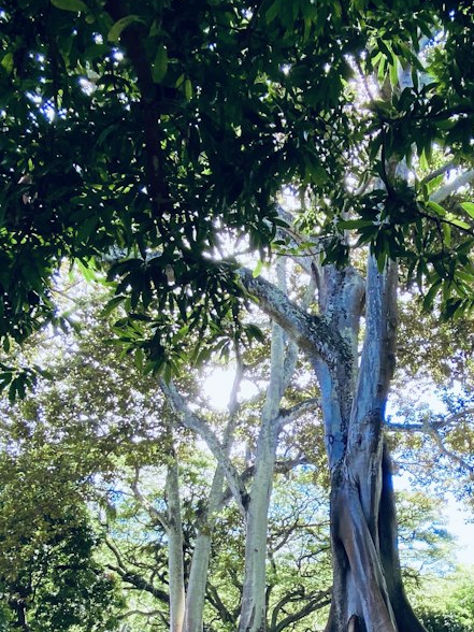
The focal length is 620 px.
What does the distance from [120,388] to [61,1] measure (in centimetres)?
1068

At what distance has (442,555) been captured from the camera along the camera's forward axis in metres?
20.6

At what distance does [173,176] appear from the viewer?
12.8 ft

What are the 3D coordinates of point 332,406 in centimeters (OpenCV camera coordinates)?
(128, 123, 811)

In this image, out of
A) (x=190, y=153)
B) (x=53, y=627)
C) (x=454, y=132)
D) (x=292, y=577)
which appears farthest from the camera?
(x=292, y=577)

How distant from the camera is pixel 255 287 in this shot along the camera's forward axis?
803 centimetres

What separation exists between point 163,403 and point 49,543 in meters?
5.65

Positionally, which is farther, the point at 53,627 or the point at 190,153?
the point at 53,627

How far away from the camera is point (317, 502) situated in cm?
1941

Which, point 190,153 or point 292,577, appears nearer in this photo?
point 190,153

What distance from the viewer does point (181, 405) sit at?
40.1ft

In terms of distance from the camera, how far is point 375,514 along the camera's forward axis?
707 centimetres

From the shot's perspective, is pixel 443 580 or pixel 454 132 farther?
pixel 443 580

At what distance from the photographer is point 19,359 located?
1409 centimetres

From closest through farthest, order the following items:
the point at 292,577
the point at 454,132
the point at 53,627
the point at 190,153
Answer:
the point at 454,132 → the point at 190,153 → the point at 53,627 → the point at 292,577

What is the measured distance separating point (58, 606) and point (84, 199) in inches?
652

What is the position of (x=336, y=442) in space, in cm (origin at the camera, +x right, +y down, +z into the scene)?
(131, 167, 788)

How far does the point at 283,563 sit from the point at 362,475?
616 inches

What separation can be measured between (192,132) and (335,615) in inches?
223

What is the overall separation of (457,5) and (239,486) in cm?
960

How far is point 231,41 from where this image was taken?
3.20 metres

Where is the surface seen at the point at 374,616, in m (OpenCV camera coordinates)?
(1.51, 3.36, 6.27)

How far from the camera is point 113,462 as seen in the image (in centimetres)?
1416
